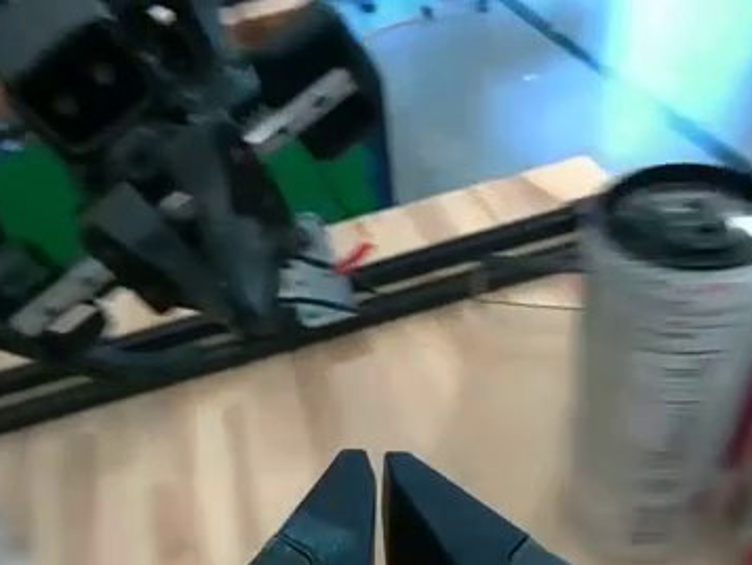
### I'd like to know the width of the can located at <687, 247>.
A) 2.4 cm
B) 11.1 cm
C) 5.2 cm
C

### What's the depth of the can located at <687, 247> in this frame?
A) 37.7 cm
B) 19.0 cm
B

